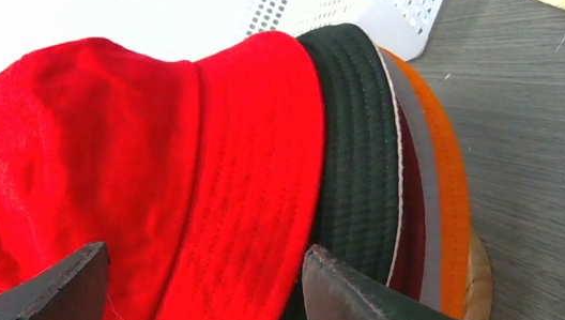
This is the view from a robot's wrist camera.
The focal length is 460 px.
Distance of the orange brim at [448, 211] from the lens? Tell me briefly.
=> I'd say 23.1cm.
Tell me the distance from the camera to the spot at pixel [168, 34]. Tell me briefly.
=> Approximately 82.6cm.
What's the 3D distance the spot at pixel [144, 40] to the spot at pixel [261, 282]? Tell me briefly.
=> They're about 71.4cm apart.
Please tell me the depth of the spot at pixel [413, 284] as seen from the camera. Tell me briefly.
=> Its depth is about 21.4cm.
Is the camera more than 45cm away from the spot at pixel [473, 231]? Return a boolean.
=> False
